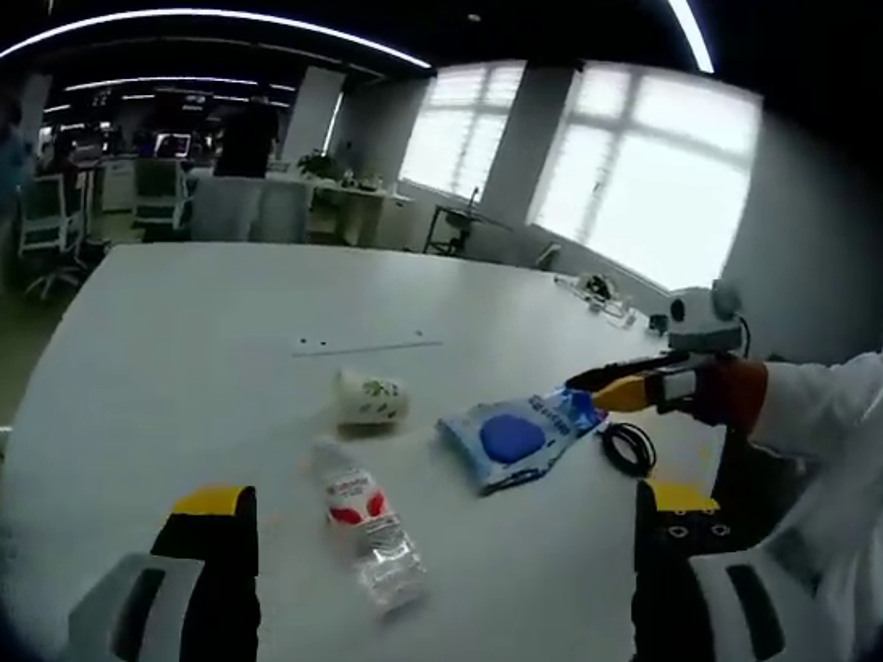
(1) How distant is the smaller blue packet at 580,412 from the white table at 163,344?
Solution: 27.0 in
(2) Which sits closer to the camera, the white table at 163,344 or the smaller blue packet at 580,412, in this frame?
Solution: the white table
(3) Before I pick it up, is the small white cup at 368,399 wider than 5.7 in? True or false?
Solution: false
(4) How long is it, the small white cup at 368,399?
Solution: 3.5 in
